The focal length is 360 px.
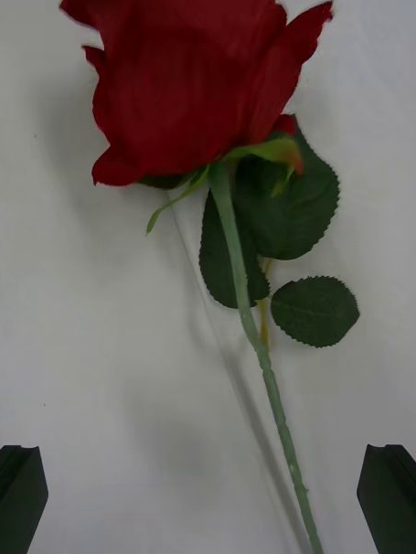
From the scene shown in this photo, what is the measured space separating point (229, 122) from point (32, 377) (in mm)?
128

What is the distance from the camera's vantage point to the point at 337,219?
181 mm

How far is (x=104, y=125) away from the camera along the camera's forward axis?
11.5 centimetres

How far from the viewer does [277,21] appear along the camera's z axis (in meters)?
0.103

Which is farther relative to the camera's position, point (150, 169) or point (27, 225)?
point (27, 225)

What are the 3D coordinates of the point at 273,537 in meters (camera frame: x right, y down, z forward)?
(0.034, 0.135, 0.184)

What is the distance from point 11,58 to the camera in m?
0.141

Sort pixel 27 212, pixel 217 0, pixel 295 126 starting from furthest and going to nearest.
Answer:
pixel 295 126 > pixel 27 212 > pixel 217 0

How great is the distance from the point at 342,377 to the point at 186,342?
0.280ft

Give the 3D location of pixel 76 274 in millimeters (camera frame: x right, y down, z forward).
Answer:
(-56, -1, 152)

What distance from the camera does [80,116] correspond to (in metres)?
0.149

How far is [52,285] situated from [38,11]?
111 millimetres

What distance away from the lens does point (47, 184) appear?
0.147 meters

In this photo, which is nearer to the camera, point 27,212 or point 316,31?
point 316,31

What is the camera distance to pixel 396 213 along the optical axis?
189 millimetres

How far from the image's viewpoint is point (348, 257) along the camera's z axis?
0.601 ft

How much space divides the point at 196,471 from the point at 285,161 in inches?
5.73

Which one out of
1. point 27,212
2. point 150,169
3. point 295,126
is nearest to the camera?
point 150,169

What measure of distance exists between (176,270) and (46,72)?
3.84 inches

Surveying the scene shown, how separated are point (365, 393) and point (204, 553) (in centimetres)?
11.5

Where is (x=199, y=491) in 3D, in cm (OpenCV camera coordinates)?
(-0.4, 10.4, 17.2)

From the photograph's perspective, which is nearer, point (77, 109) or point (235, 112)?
point (235, 112)

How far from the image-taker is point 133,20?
0.097 meters
